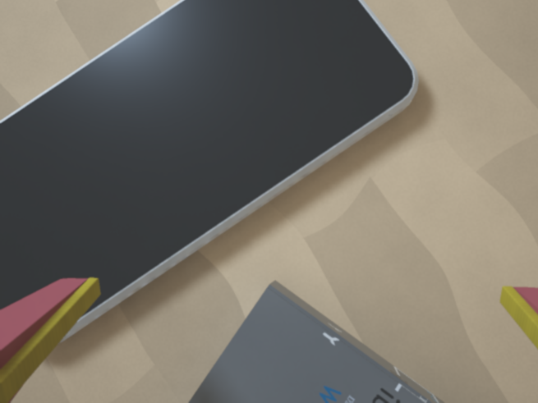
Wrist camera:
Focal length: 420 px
Q1. If the end effector should aim straight at the phone located at (191,127), what in-plane move is needed? A rough figure will do.
A1. Left: 4cm; up: 3cm

Q2. Estimate how much forward motion is left before the fingertips come level with the phone located at (191,127). A rough figure will do.
A2. About 5cm

Q3. How long is a straight line from the fingertips to the spot at (224,249)? A rough figure will do.
A3. About 5cm

Q4. How far forward of the tool tip is the spot at (531,149), along the tool axis? A rough figure will do.
A4. About 4cm

Q5. What is the depth value of the spot at (82,62)? A rough figure will do.
A5. About 15cm

Q6. Looking at the gripper, is the spot at (531,149) off to its left or its right?
A6. Right

